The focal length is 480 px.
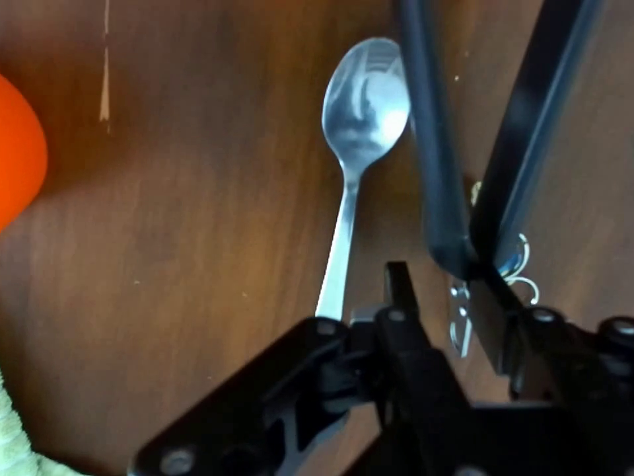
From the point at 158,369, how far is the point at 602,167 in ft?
0.664

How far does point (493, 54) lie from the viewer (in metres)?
0.171

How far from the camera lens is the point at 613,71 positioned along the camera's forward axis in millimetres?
175

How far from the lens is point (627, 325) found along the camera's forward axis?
11.5 cm

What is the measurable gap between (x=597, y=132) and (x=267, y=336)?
157 millimetres

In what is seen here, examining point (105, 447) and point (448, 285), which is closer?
point (448, 285)

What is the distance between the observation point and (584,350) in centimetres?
10.0

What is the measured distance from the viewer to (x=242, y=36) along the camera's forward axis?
16.6 centimetres

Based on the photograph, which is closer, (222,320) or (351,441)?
(222,320)

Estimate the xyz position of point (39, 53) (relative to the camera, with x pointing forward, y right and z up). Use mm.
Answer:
(165, -90, 60)

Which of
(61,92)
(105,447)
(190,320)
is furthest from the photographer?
(105,447)

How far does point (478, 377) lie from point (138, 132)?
17.9 cm

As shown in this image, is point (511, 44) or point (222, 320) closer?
point (511, 44)

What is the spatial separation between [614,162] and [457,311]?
0.088m

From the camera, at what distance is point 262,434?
8.9 centimetres

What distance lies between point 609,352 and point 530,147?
0.068 metres

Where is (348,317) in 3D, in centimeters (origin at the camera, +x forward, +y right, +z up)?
(20.8, 1.4, -3.4)

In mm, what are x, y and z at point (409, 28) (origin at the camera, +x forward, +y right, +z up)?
(161, 31, 70)

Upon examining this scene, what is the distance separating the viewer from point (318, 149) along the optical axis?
18.1cm

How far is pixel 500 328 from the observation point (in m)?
0.132

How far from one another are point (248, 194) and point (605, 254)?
0.506 ft

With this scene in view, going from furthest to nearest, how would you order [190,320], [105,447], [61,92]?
[105,447], [190,320], [61,92]

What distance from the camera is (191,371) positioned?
213mm
